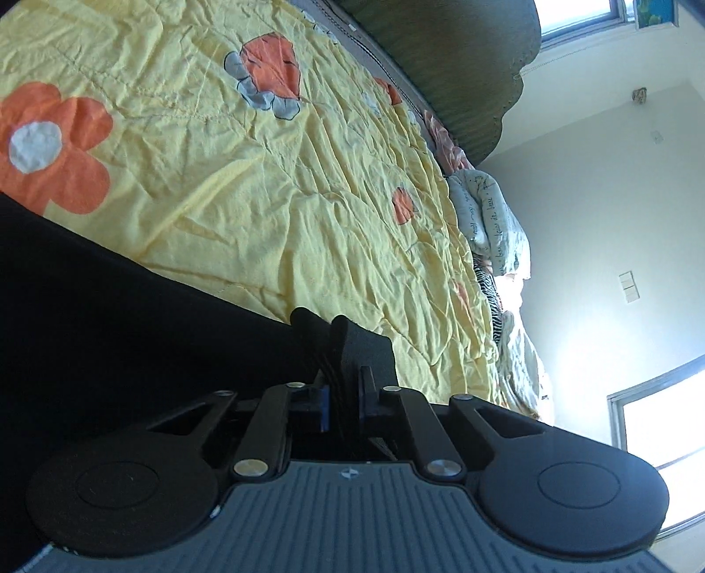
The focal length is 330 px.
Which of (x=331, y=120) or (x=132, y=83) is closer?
(x=132, y=83)

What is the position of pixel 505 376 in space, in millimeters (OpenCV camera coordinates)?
(377, 192, 705)

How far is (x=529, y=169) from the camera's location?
72.42 inches

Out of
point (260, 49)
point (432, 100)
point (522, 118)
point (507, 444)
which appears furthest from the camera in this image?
point (522, 118)

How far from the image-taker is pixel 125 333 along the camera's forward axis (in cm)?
11.5

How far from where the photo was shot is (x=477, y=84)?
53.68 inches

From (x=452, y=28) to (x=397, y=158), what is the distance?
1.149m

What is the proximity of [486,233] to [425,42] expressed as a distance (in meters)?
0.984

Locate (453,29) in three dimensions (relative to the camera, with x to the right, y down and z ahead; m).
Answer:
(0.468, -1.175, 1.041)

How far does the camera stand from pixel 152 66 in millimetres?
162

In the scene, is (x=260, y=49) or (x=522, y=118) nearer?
(x=260, y=49)

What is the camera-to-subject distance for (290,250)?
0.227 m

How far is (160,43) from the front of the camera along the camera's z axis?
0.169m

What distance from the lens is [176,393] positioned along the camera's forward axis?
4.96 inches

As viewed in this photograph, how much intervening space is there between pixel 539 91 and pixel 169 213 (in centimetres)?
210.2

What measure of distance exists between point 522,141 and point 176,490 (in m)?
2.458

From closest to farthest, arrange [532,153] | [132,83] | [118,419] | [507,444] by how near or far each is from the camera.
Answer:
[507,444] → [118,419] → [132,83] → [532,153]

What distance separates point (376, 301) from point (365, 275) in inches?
1.02

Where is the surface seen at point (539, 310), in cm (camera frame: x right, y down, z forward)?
(114.7, 8.5, 172.1)

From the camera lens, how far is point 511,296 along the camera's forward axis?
3.188 ft

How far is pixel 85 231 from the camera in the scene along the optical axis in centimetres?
11.5

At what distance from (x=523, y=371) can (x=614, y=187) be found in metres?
1.623
